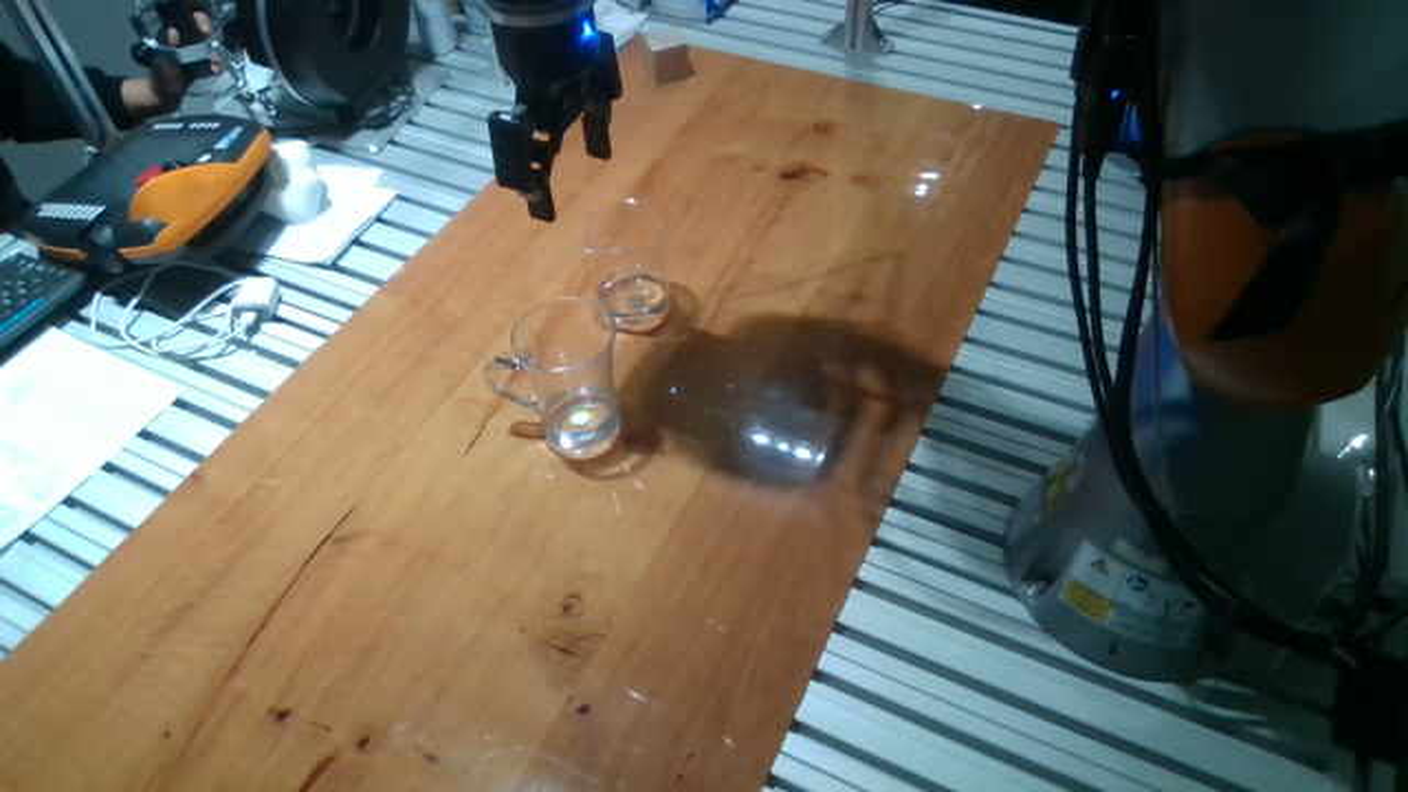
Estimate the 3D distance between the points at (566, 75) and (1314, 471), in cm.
56.6
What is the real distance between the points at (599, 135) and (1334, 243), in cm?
55.4
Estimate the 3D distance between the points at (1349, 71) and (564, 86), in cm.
50.8
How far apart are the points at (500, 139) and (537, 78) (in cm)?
5.2
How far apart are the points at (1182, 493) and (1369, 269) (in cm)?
22.7
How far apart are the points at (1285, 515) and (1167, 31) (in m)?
0.335
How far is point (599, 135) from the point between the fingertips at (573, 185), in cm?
4.9
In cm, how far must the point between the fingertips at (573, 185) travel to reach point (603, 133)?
5.1
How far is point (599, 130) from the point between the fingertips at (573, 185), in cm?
5.1
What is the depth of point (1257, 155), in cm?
46.4
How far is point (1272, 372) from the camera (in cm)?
49.4
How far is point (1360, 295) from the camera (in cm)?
46.5
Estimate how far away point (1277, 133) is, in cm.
45.7
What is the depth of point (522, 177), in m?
0.744
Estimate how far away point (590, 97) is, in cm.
78.5
